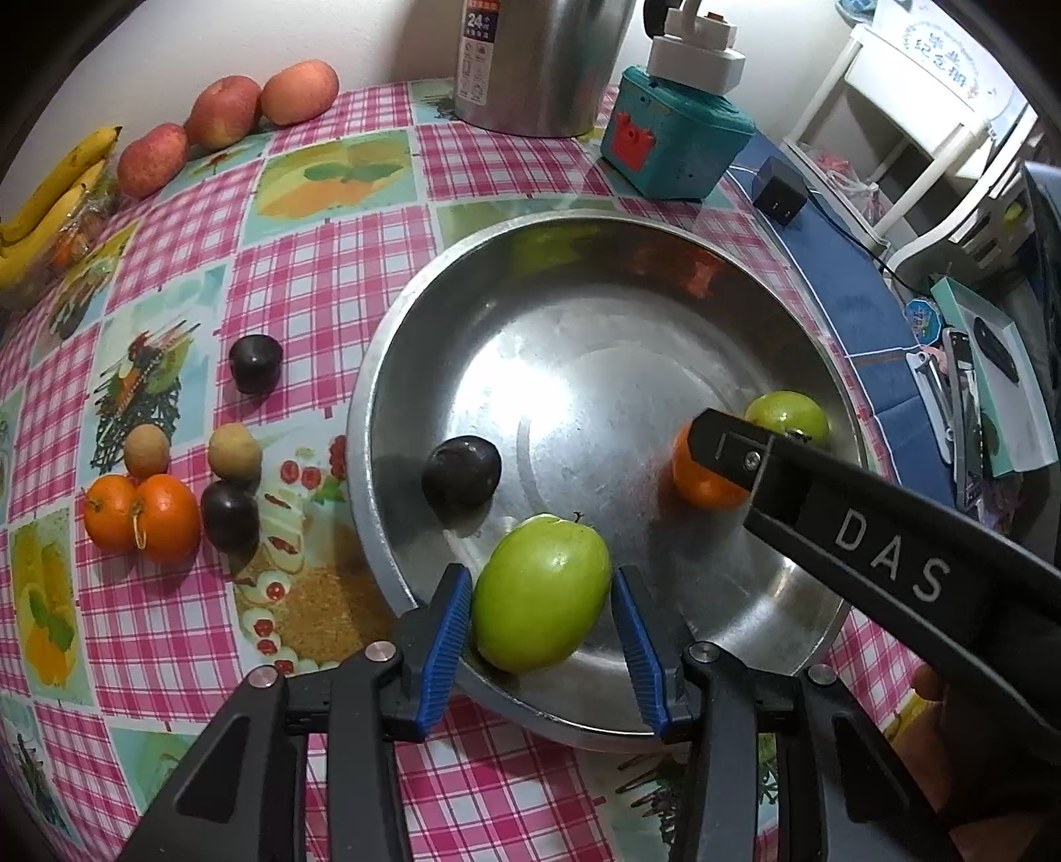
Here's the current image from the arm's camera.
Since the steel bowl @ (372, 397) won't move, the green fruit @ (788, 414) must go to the left in the image to meet it.
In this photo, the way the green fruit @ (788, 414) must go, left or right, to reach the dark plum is left.
